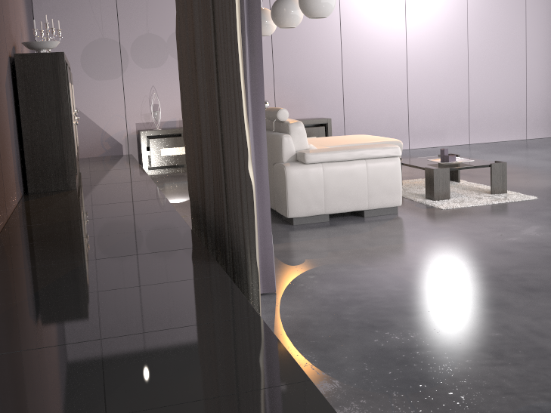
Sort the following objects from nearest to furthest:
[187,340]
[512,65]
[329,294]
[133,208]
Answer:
[187,340]
[329,294]
[133,208]
[512,65]

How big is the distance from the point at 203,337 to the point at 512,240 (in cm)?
274

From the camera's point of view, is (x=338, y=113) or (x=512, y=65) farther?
(x=512, y=65)

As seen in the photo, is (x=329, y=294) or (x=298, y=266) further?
(x=298, y=266)

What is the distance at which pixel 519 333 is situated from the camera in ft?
8.86

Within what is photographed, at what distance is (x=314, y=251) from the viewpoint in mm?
4187

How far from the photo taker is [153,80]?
8596 millimetres

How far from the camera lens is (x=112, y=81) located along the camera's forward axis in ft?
27.8

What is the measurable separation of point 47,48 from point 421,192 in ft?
11.3

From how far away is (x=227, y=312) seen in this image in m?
2.23

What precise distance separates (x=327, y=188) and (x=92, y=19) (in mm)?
4799

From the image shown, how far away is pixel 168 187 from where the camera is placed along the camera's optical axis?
723cm

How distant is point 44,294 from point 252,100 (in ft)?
4.20

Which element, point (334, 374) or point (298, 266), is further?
point (298, 266)

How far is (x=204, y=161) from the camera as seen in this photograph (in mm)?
3829

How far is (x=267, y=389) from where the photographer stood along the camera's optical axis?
5.45 ft

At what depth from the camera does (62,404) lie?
5.41ft

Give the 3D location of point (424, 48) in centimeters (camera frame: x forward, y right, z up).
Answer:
(956, 215, 229)

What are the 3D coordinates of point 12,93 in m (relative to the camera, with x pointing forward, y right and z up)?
(5.05, -1.99, 0.86)

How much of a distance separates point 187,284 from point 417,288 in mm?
1301

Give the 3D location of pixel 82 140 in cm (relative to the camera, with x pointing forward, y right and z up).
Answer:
(848, -244, 84)

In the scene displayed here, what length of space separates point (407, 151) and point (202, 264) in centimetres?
709

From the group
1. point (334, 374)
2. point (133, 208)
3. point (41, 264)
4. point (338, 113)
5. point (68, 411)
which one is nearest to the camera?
point (68, 411)
